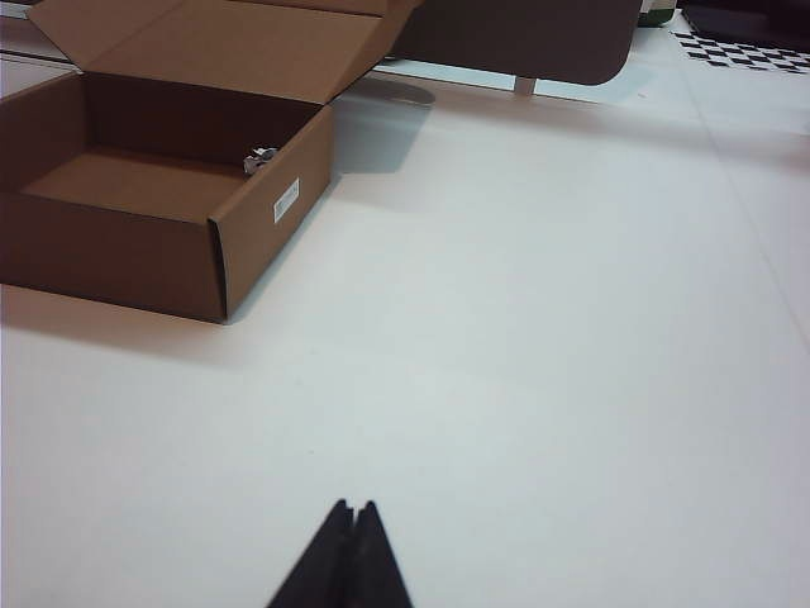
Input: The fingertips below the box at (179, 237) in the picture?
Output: yes
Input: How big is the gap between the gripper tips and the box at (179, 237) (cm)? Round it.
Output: 22
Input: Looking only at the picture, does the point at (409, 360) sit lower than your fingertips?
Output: no
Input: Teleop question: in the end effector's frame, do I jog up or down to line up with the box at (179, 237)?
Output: down
